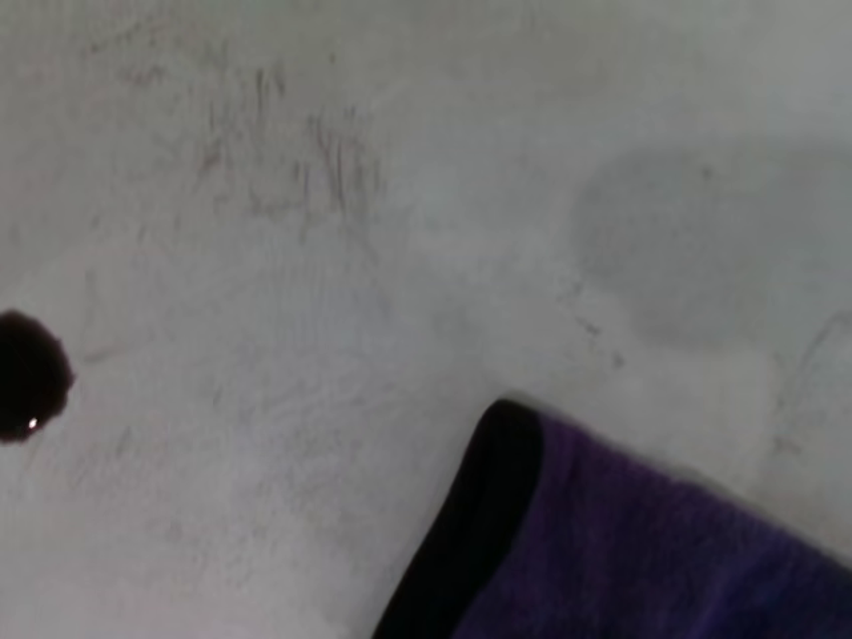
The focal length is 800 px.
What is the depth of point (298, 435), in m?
0.187
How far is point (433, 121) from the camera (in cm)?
19.8
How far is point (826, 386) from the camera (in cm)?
19.4
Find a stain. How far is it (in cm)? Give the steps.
Location: (28, 372)
Opposite edges: (37, 321), (37, 430)
Apparent size = 430 − 321 = 109 px
Physical size ≈ 2.5 cm
Depth = focal length × physical size / apparent size = 800 × 2.5 / 109 = 18.3 cm
